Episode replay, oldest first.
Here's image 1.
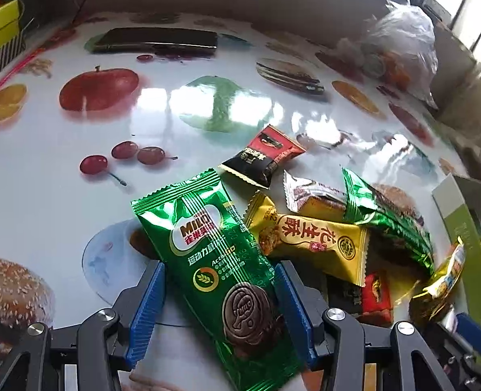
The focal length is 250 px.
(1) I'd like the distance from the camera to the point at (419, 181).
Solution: 23.9 cm
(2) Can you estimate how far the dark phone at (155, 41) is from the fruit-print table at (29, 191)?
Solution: 24.1 cm
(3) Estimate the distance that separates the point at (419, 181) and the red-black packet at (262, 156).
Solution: 21.0 cm
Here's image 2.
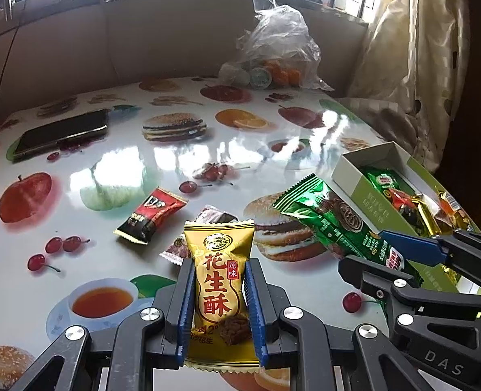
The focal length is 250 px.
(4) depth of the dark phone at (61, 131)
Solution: 29.7 cm
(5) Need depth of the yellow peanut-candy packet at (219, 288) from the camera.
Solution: 10.3 cm
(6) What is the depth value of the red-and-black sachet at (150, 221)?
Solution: 20.2 cm
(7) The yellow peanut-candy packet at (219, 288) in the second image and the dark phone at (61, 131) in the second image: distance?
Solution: 35.2 cm
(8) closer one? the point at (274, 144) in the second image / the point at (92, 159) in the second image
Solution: the point at (92, 159) in the second image
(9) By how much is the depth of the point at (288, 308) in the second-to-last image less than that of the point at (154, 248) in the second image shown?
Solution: 10.5 cm
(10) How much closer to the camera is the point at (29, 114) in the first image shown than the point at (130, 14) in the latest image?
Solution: 22.3 cm
